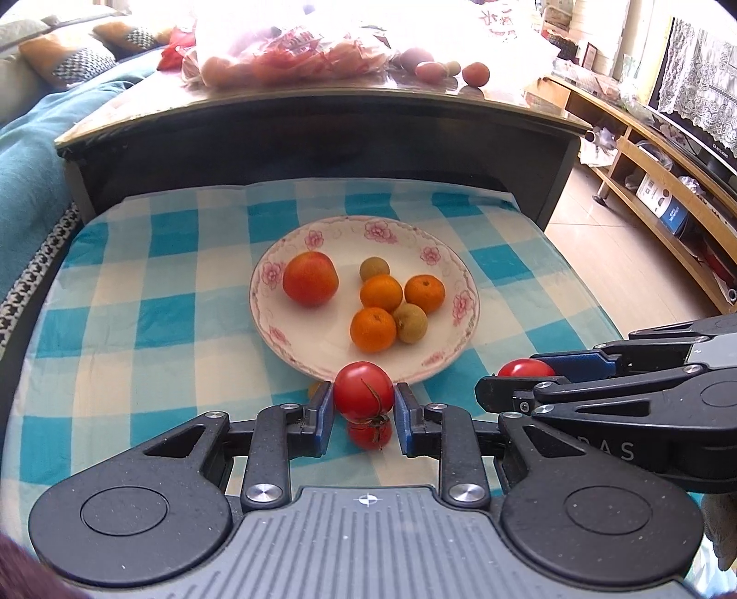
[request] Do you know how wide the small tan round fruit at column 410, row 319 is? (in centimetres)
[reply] Around 2.5 centimetres across.
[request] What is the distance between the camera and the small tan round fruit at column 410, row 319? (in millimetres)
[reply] That's 255 millimetres.
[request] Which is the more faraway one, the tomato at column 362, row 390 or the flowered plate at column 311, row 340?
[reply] Probably the flowered plate.
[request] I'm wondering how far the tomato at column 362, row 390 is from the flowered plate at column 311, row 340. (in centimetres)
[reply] That's roughly 12.5 centimetres.
